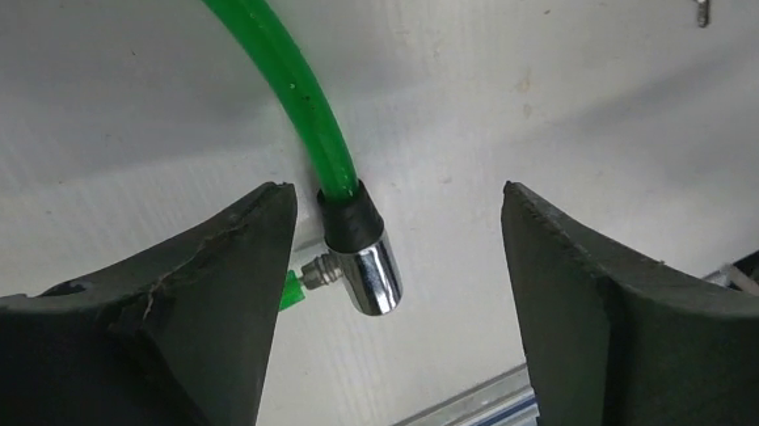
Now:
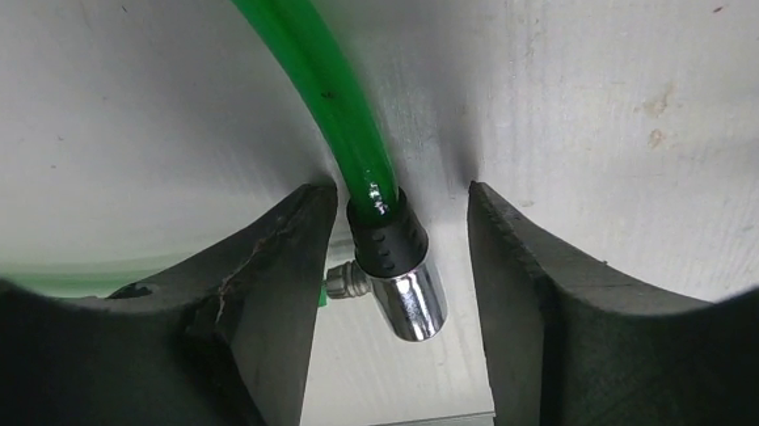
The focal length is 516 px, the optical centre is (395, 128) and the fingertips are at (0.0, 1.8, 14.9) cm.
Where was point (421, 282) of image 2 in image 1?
[380, 257]
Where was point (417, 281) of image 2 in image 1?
[378, 255]
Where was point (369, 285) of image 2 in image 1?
[340, 268]
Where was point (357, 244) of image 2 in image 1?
[328, 229]
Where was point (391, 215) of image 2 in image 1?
[355, 196]
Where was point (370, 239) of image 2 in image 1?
[342, 218]
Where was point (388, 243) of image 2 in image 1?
[356, 219]
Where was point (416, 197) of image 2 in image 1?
[365, 187]
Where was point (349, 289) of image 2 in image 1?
[324, 276]
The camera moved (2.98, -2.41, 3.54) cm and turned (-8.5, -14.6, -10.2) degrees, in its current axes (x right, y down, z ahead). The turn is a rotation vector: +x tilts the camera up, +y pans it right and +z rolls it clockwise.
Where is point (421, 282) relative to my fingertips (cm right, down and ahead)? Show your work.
Match in image 1: (380, 257)
Lens distortion: small
With the camera's turn undone = (380, 257) rotated by (8.5, 14.6, 10.2) degrees = (496, 187)
Shift in y = 187 - 282 = -95 px
Pixels from centre = 187 - 128 = 59 px
Depth = (focal length × move down - pixels from centre × move ahead) / shift = (516 × (-2.41) - 59 × 3.54) / (-95) = (-1243.56 - 208.86) / (-95) = -1452.42 / (-95) = 15.3 cm
Right of the camera = (x - centre x) × depth / focal length = (421 - 395) × 15.3 / 516 = 0.8 cm
Down from the camera = (y - centre y) × depth / focal length = (282 - 128) × 15.3 / 516 = 4.6 cm
From the fingertips = (right, down, depth) - fingertips = (0.8, 4.6, 15.3) - (0.0, 1.8, 14.9) = (0.8, 2.8, 0.4) cm
If I closed now, would that point be between the fingertips? no
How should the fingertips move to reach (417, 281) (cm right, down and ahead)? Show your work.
Match in image 1: (378, 255)
Lens distortion: small
With the camera's turn undone = (378, 255) rotated by (8.5, 14.6, 10.2) degrees = (494, 185)
Shift in y = 185 - 281 = -96 px
Pixels from centre = 185 - 128 = 57 px
Depth = (focal length × move down - pixels from centre × move ahead) / shift = (516 × (-2.41) - 57 × 3.54) / (-96) = (-1243.56 - 201.78) / (-96) = -1445.34 / (-96) = 15.1 cm
Right of the camera = (x - centre x) × depth / focal length = (417 - 395) × 15.1 / 516 = 0.6 cm
Down from the camera = (y - centre y) × depth / focal length = (281 - 128) × 15.1 / 516 = 4.5 cm
From the fingertips = (right, down, depth) - fingertips = (0.6, 4.5, 15.1) - (0.0, 1.8, 14.9) = (0.6, 2.7, 0.2) cm
If I closed now, would that point be between the fingertips? maybe
